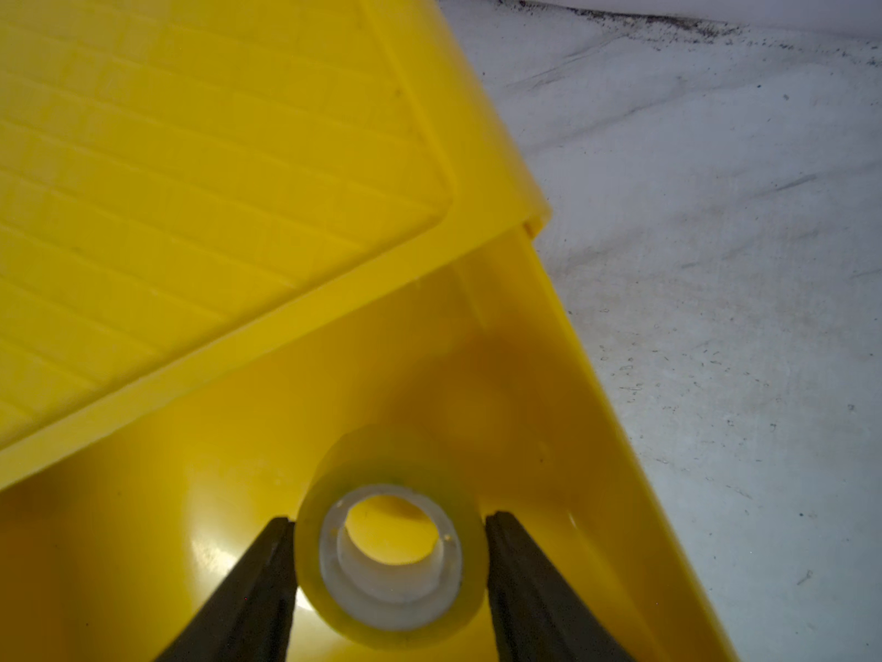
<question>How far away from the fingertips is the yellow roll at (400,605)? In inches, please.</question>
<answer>0.6 inches</answer>
